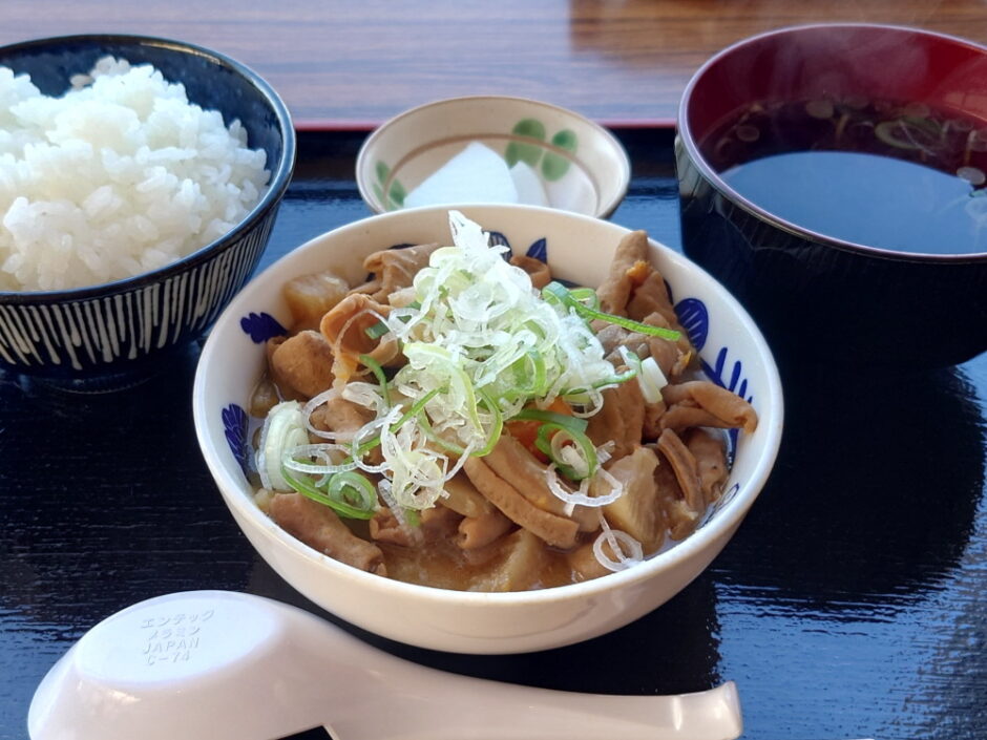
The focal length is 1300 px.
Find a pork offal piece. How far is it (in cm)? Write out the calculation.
Pixel: (324, 532)
Endpoints: (271, 499), (386, 570)
Size in the image = √((386 - 271)² + (570 - 499)²) = 135 px
Actual size ≈ 3.3 cm
Depth = focal length × actual size / size in the image = 1300 × 3.3 / 135 = 31.8 cm
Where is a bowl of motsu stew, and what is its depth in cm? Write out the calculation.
Pixel: (487, 423)
Endpoints: (197, 415), (777, 431)
Size in the image = √((777 - 197)² + (431 - 415)²) = 580 px
Actual size ≈ 14.6 cm
Depth = focal length × actual size / size in the image = 1300 × 14.6 / 580 = 32.7 cm
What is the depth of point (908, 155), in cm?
39.1
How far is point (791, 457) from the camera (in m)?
0.365
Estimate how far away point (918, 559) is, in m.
0.341
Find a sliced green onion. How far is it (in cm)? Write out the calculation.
Pixel: (602, 315)
Endpoints: (542, 290), (676, 339)
Size in the image = √((676 - 542)² + (339 - 290)²) = 143 px
Actual size ≈ 3.8 cm
Depth = focal length × actual size / size in the image = 1300 × 3.8 / 143 = 34.5 cm
